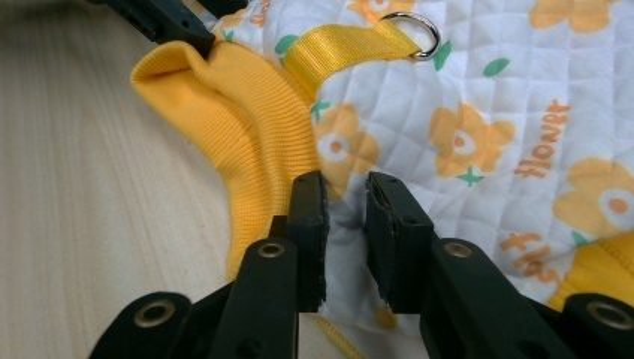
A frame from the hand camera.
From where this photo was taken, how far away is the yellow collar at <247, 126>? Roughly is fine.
I'd estimate 10 cm.

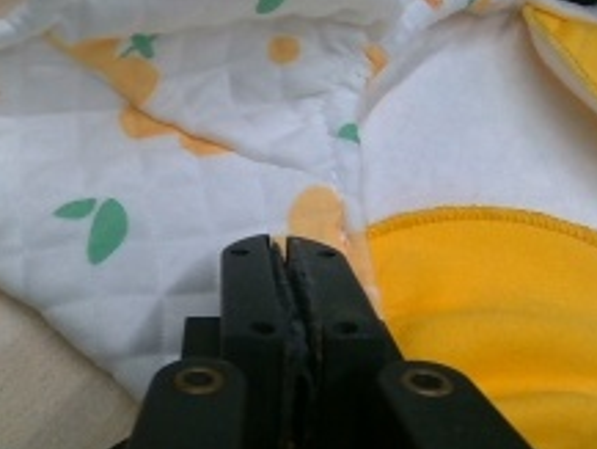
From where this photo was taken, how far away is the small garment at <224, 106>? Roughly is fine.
I'd estimate 11 cm.

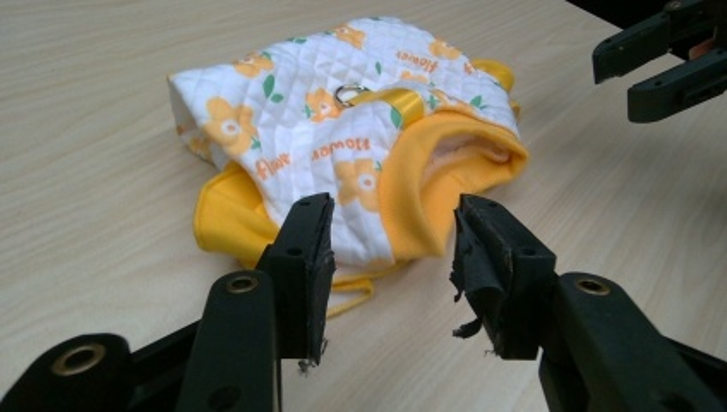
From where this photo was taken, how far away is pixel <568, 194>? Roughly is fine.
I'd estimate 25 cm.

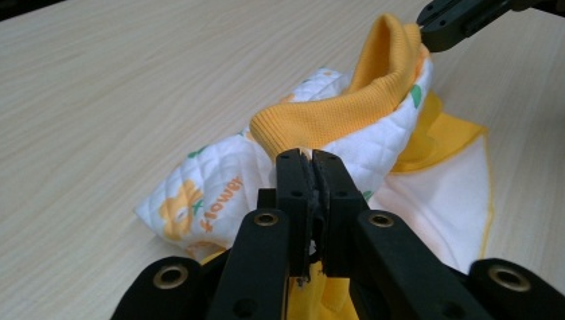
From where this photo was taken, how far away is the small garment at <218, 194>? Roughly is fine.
I'd estimate 13 cm.

